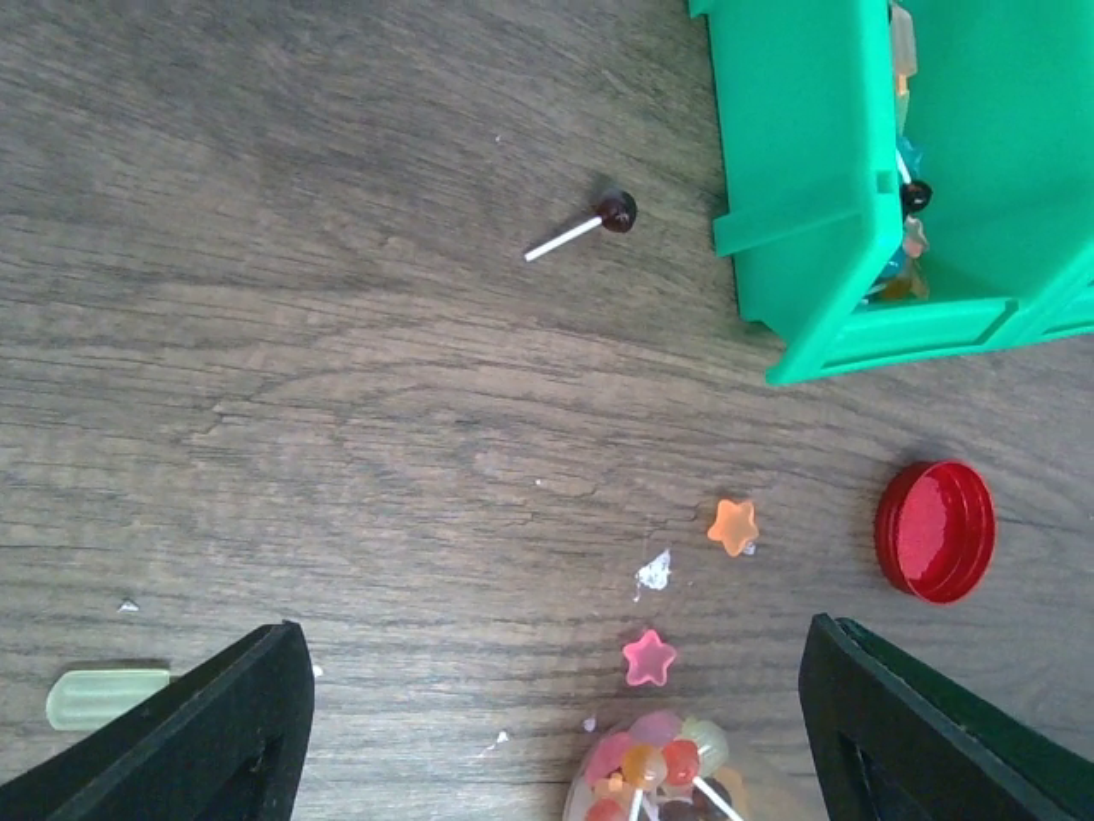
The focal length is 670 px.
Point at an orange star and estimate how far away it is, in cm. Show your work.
Position in the image: (735, 529)
Endpoints: (716, 541), (752, 505)
Apparent span = √((752 - 716)² + (541 - 505)²) = 51 px
True span ≈ 2.0 cm
Distance from the camera = focal length · true span / apparent span = 670 · 2.0 / 51 = 26.3 cm
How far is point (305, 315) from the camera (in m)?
0.201
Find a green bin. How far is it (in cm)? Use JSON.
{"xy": [1000, 115], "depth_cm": 25.8}
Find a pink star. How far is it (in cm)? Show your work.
Position in the image: (646, 657)
Endpoints: (649, 630), (649, 681)
Apparent span = 681 - 630 = 51 px
True span ≈ 1.9 cm
Distance from the camera = focal length · true span / apparent span = 670 · 1.9 / 51 = 25.0 cm
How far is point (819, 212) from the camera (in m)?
0.205
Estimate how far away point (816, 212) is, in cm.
20.7
